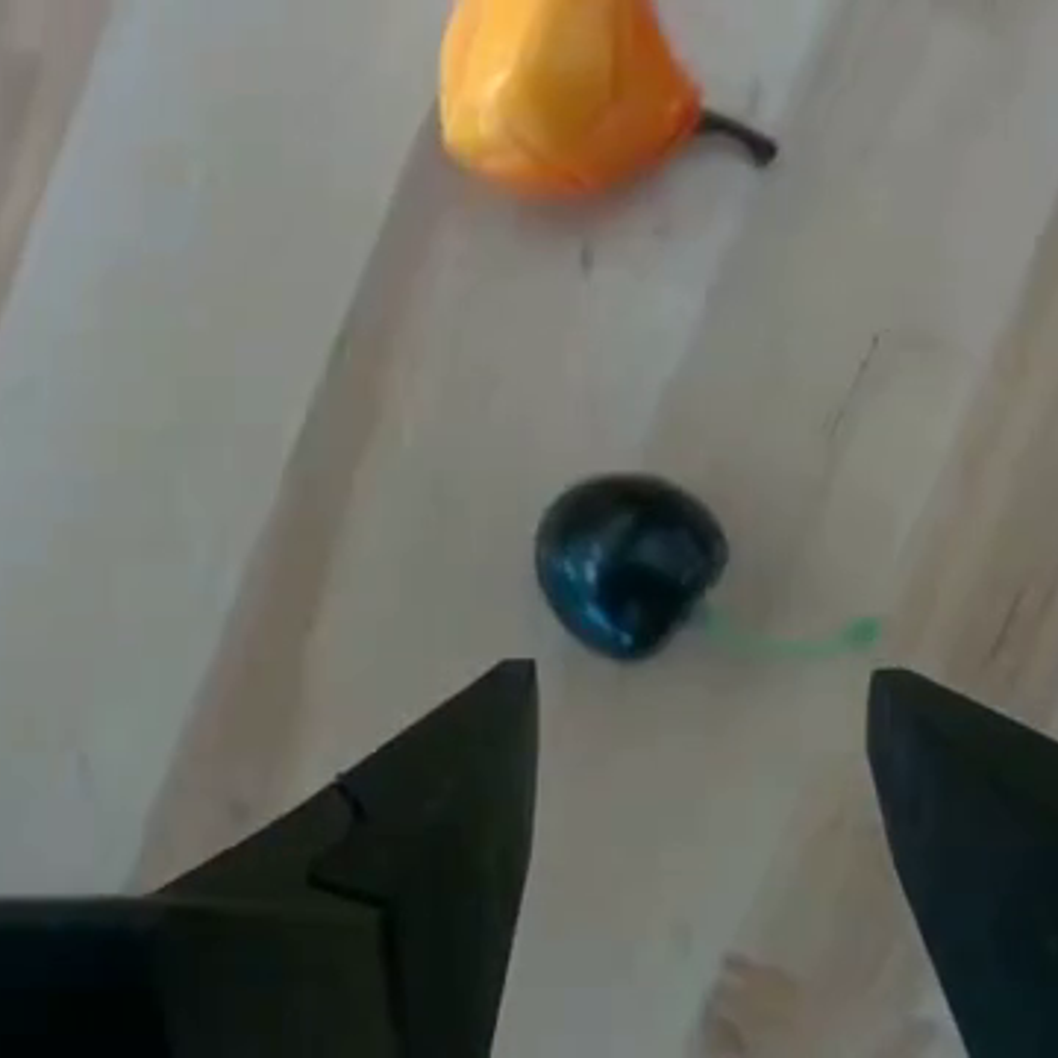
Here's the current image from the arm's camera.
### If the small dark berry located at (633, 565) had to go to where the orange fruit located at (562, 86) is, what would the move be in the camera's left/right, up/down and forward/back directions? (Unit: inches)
left 0.3 in / up 2.3 in / back 0.6 in

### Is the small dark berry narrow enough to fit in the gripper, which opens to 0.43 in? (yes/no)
no

